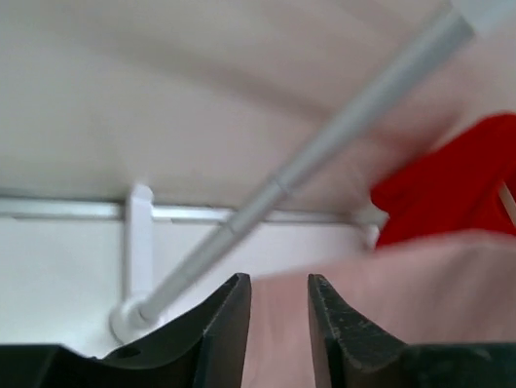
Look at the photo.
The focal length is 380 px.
[request] Where in the image can you see any pole?
[reply] 318,157
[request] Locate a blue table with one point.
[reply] blue table not visible
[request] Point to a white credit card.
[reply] no white credit card visible
